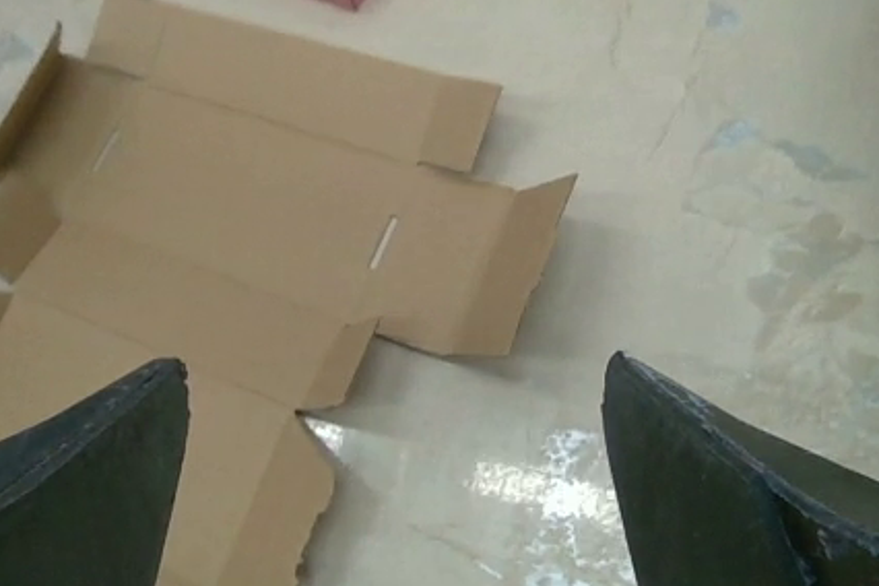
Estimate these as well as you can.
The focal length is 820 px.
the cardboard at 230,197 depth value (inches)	17.0
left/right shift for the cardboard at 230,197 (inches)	left: 3.5
